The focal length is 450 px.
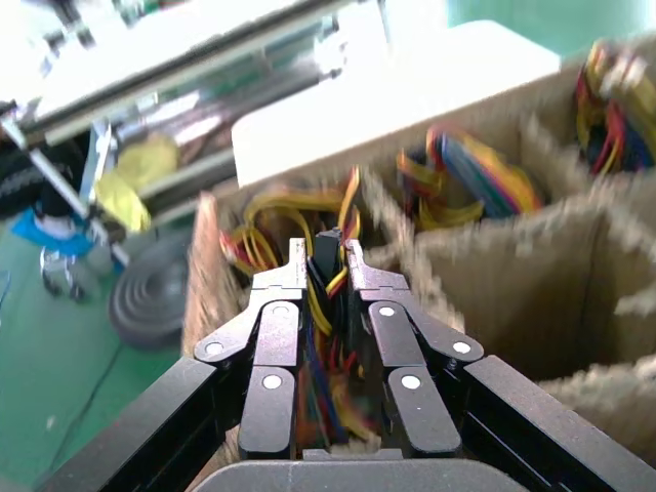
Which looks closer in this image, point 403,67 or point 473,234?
point 473,234

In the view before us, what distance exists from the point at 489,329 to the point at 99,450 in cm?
23.0

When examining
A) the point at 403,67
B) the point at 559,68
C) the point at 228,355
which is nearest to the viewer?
the point at 228,355

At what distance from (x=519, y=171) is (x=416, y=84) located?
0.637 m

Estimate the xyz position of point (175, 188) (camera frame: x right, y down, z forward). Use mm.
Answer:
(-495, -188, 1419)

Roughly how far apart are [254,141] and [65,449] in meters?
1.358

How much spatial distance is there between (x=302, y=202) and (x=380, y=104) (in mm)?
651

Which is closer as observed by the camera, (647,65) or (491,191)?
(491,191)

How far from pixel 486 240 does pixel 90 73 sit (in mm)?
1402

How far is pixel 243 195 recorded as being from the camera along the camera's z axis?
276 mm

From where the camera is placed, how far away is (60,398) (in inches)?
64.87

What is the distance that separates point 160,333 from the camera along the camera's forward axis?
0.856m

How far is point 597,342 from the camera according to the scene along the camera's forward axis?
25.6cm

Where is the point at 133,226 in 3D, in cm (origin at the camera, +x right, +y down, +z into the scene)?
(-60.3, -6.2, 134.3)

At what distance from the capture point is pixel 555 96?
26.6 centimetres

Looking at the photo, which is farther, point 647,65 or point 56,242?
point 56,242

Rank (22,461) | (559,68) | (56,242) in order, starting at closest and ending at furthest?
(559,68), (22,461), (56,242)

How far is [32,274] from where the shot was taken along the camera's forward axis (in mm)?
2276

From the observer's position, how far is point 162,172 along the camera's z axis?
139.2 cm

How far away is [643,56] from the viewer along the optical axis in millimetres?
265

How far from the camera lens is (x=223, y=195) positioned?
0.276 metres

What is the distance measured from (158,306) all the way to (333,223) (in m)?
0.743

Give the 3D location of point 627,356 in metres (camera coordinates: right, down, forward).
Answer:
(0.148, 0.055, 0.231)
